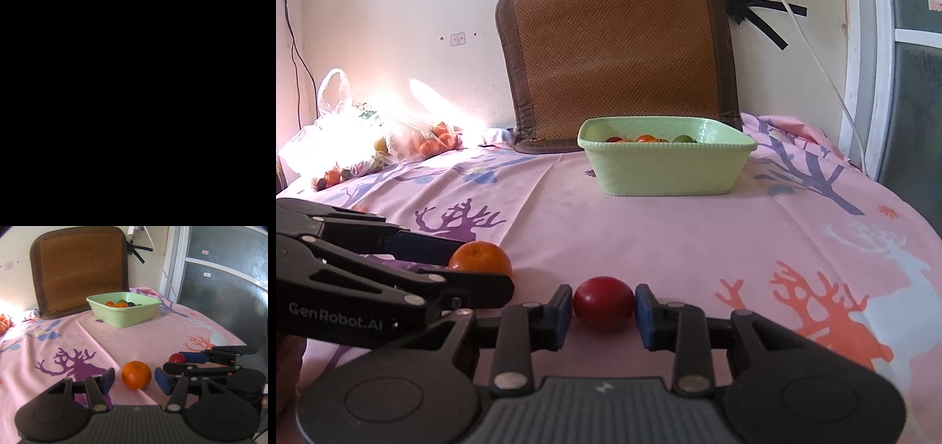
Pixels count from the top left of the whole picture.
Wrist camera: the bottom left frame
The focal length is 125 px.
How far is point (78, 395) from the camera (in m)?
0.127
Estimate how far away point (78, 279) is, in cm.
37.5
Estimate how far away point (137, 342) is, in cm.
24.5
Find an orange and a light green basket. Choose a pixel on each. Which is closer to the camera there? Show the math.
Orange: at (136, 374), depth: about 13.4 cm
Light green basket: at (124, 317), depth: about 26.6 cm
Compare the depths: 13.4 < 26.6
Answer: orange
